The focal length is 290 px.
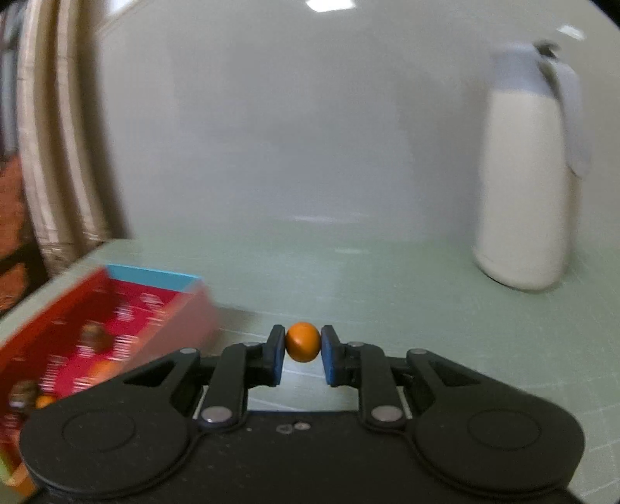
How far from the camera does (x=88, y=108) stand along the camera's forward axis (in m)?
0.487

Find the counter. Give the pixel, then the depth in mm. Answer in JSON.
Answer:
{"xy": [368, 279], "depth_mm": 319}

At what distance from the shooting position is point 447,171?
353 millimetres

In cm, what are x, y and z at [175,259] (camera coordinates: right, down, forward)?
(-19.8, -0.5, 42.2)

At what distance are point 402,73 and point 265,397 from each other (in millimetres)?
409

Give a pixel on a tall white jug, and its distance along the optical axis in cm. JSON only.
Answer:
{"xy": [523, 174], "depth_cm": 21.4}

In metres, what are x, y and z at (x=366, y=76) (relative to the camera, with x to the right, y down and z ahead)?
(0.089, -0.257, 0.331)

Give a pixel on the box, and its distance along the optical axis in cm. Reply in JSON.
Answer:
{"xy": [116, 306], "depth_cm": 30.3}

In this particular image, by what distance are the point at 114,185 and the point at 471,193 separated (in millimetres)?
747

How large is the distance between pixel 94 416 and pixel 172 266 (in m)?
0.387

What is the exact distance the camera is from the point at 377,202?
410mm

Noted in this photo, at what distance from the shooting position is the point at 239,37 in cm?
35.1

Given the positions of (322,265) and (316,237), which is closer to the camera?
(322,265)

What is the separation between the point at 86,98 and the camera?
0.474m

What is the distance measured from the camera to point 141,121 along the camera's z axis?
0.480 m

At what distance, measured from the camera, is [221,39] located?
0.361m

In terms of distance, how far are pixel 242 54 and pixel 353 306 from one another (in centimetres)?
41.3

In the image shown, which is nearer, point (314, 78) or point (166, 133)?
point (314, 78)

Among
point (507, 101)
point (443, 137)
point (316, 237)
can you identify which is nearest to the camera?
point (507, 101)

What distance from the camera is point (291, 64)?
0.354 metres
